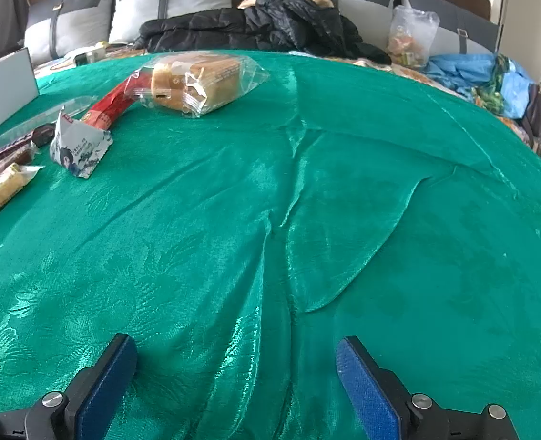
**Question:** Please determine how far apart the spot at pixel (93, 241) and the spot at pixel (117, 391) are. (Unit: cm)
**Answer:** About 9.7 cm.

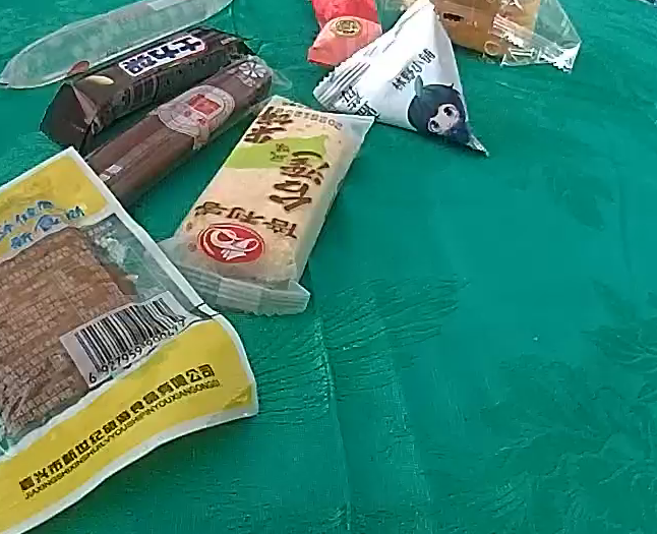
**Question:** Please determine how far apart the spot at pixel (623, 517) and the spot at pixel (25, 526) are. (Unit: cm)
**Answer:** About 13.3 cm.

